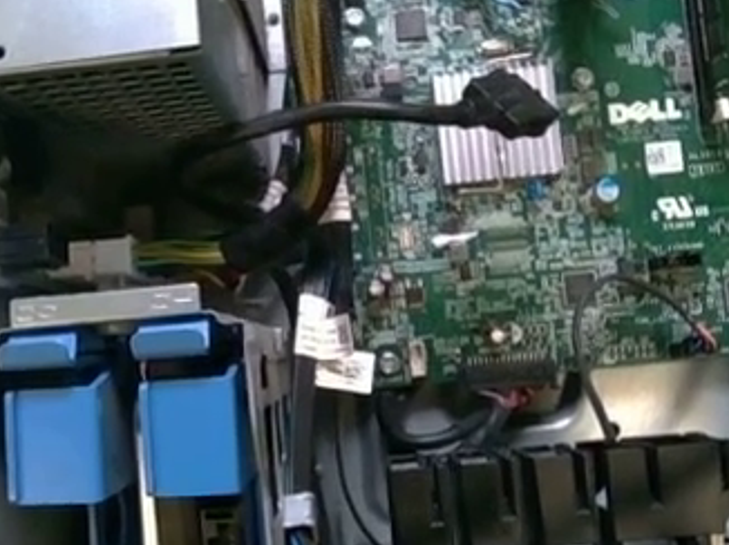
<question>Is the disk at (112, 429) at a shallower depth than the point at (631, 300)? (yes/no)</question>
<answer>yes</answer>
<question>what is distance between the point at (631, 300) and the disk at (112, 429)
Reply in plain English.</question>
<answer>Just about 8.2 in.</answer>
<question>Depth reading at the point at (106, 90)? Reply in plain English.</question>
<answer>8.4 in or so.</answer>
